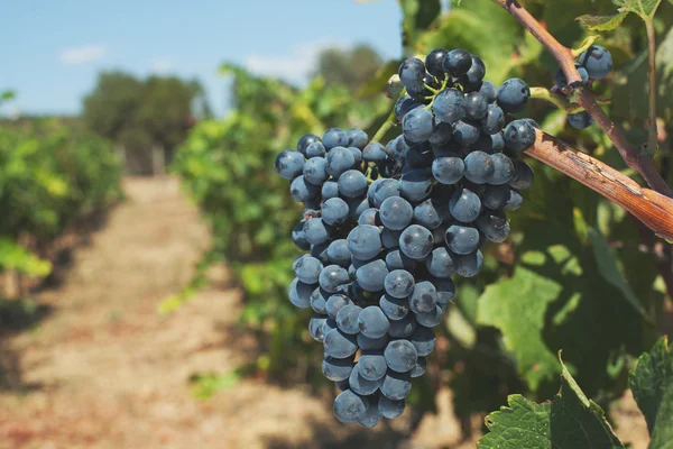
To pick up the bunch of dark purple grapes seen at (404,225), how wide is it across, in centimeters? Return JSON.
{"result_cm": 11.2}

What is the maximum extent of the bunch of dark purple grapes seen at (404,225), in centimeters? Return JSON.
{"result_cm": 19.2}

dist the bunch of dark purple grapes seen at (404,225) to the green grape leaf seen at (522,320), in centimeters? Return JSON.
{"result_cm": 18.5}

